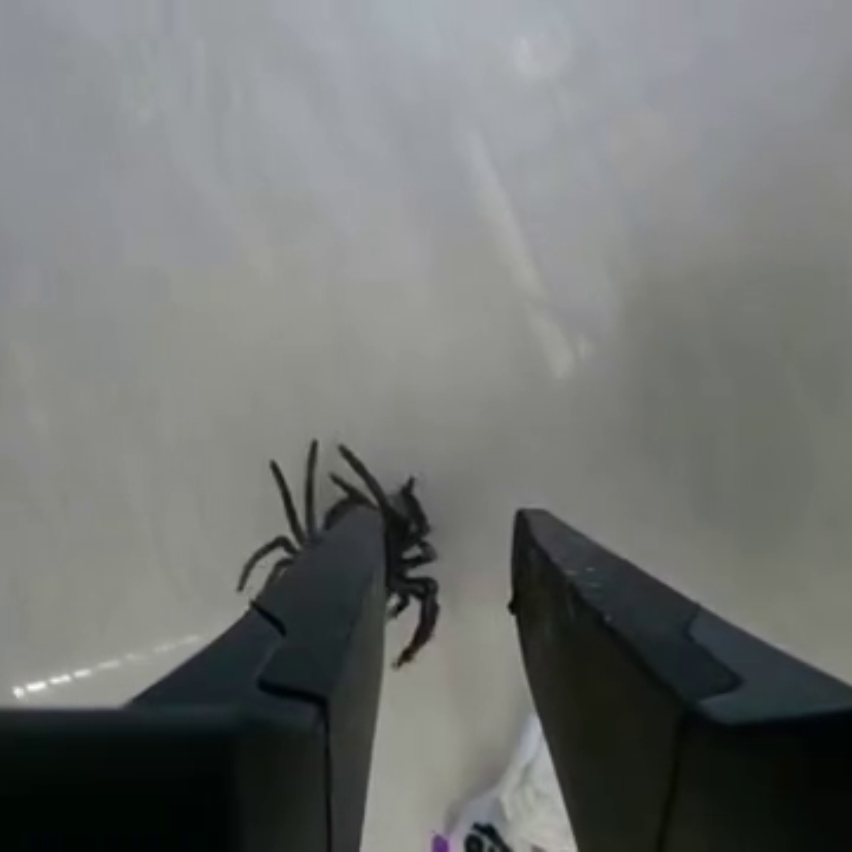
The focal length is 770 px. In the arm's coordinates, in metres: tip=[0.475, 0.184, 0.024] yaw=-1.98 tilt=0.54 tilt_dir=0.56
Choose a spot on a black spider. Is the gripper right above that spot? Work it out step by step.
Black spider: at (408, 536)
Where the gripper would land: (504, 532)
Offset right in the image ≈ -0.017 m
Offset up in the image ≈ -0.002 m
Image right, in the arm's axes = (cos(yaw), sin(yaw)) = (cos(-1.98), sin(-1.98)) = (-0.398, -0.917)
Image up, in the arm's axes = (-sin(yaw), cos(yaw)) = (0.917, -0.398)
Move = offset right × image right + offset up × image up = -0.017 × (-0.398, -0.917) + (-0.002) × (0.917, -0.398) = (0.005, 0.016) m
Goal = tip + move = (0.475, 0.184) + (0.005, 0.016) = (0.480, 0.200) m
Distance to move = √(0.005² + 0.016²) = 0.017 m
Lined up (within 0.02 m)? 0.017 < 0.02, so yes
